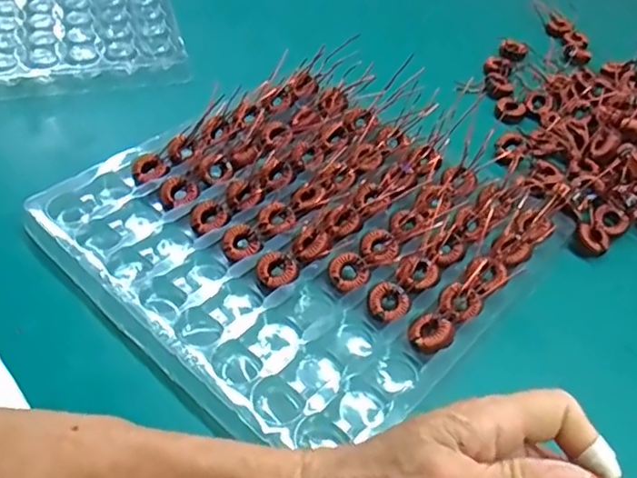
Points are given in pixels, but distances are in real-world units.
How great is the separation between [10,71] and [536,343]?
492 millimetres

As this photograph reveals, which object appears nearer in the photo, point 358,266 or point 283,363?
point 283,363

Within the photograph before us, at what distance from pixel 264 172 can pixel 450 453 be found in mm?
278

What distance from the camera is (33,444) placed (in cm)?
26.7

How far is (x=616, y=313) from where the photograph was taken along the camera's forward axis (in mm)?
428

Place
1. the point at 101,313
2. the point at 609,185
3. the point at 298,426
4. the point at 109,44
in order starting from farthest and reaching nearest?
1. the point at 109,44
2. the point at 609,185
3. the point at 101,313
4. the point at 298,426

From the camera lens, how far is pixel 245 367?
0.37 metres

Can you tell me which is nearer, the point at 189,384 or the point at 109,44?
the point at 189,384

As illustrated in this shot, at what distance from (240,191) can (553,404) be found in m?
0.27

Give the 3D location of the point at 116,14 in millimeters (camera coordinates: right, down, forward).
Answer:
(-207, -230, 626)

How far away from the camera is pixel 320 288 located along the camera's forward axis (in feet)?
1.34

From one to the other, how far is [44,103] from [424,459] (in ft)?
1.46

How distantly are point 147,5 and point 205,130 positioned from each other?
0.804ft

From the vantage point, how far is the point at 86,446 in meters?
0.27

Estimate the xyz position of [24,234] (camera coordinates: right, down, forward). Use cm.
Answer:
(-20.5, -0.3, 42.6)

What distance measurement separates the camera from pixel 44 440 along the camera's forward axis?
0.27m

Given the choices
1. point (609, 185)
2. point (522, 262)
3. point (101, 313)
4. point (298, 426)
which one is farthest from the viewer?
point (609, 185)

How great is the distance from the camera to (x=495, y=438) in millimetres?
252

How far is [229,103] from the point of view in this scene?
497 millimetres

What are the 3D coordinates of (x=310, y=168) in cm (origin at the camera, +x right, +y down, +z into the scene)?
(-0.6, -5.5, 47.6)

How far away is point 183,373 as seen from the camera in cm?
35.2

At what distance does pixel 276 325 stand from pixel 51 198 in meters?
0.18

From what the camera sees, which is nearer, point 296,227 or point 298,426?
point 298,426
